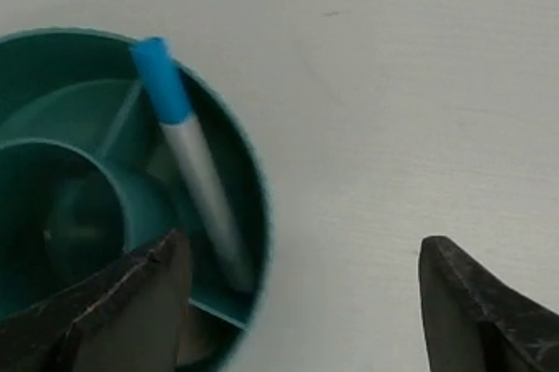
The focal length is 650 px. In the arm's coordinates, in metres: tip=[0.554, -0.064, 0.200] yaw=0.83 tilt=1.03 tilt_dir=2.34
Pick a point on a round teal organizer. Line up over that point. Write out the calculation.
Round teal organizer: pixel (15, 102)
Going straight down, the gripper lands at: (282, 258)
Error right in the picture ~ -0.111 m
Error up in the picture ~ 0.062 m
Picture right, in the arm's axes = (cos(yaw), sin(yaw)) = (cos(0.83), sin(0.83)) = (0.675, 0.738)
Picture up, in the arm's axes = (-sin(yaw), cos(yaw)) = (-0.738, 0.675)
Move = error right * picture right + error up * picture up = -0.111 * (0.675, 0.738) + 0.062 * (-0.738, 0.675) = (-0.121, -0.040) m
Target = tip + move = (0.554, -0.064) + (-0.121, -0.040) = (0.433, -0.104) m
Distance to move = sqrt((-0.121)**2 + (-0.040)**2) = 0.127 m
Lined up before moving (within 0.02 m)? 0.127 >= 0.02, so no
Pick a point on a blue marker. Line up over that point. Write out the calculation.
Blue marker: pixel (160, 73)
Going straight down, the gripper lands at: (282, 258)
Error right in the picture ~ -0.046 m
Error up in the picture ~ 0.062 m
Picture right, in the arm's axes = (cos(yaw), sin(yaw)) = (cos(0.83), sin(0.83)) = (0.675, 0.738)
Picture up, in the arm's axes = (-sin(yaw), cos(yaw)) = (-0.738, 0.675)
Move = error right * picture right + error up * picture up = -0.046 * (0.675, 0.738) + 0.062 * (-0.738, 0.675) = (-0.077, 0.008) m
Target = tip + move = (0.554, -0.064) + (-0.077, 0.008) = (0.477, -0.056) m
Distance to move = sqrt((-0.077)**2 + 0.008**2) = 0.077 m
Lined up before moving (within 0.02 m)? 0.077 >= 0.02, so no
